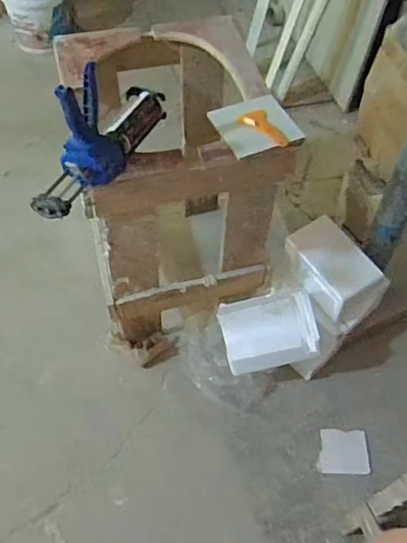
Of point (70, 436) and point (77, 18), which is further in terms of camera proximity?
point (77, 18)

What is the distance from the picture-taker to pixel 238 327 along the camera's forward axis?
4.603ft

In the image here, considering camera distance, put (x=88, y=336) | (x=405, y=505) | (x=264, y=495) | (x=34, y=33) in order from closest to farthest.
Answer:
1. (x=405, y=505)
2. (x=264, y=495)
3. (x=88, y=336)
4. (x=34, y=33)

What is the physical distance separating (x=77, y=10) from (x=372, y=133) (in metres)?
1.384

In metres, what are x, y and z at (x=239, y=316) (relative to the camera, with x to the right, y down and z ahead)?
(0.094, 0.118, 1.409)

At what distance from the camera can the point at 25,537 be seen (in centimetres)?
124.1

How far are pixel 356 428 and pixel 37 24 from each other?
1.880 m

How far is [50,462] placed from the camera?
4.500 ft

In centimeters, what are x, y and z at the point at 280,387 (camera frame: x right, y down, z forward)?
(21.0, 31.5, 145.7)

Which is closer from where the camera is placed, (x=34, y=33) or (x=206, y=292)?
(x=206, y=292)

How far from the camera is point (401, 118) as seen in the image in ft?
5.675

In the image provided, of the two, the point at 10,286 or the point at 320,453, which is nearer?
the point at 320,453

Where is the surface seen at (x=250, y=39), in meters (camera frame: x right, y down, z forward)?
(0.173, -0.845, 1.993)

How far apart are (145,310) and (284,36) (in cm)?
106.3

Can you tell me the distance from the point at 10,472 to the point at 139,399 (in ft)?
1.174

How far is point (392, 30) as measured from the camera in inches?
67.08

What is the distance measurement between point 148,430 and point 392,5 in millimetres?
1481

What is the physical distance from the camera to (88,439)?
1.405m

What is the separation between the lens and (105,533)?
50.33 inches

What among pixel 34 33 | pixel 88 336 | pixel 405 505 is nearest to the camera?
pixel 405 505

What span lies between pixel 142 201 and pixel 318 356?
0.596 m

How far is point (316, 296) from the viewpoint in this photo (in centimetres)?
144.4

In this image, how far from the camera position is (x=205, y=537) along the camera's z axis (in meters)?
1.299
